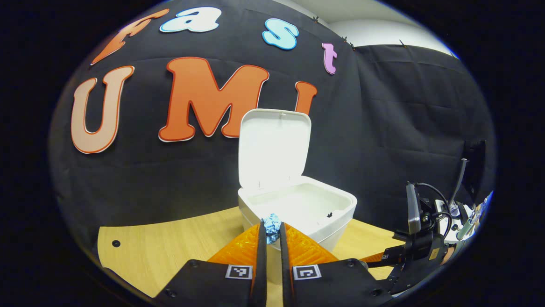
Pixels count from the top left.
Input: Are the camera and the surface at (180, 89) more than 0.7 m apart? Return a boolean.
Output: False
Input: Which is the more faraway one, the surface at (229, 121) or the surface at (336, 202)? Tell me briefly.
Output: Farther: the surface at (229, 121)
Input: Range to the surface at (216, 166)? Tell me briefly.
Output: 0.487 m.
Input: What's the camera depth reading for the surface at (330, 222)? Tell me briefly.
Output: 0.204 m or so.
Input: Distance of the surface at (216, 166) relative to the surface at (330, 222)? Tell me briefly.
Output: Somewhere around 0.408 m.
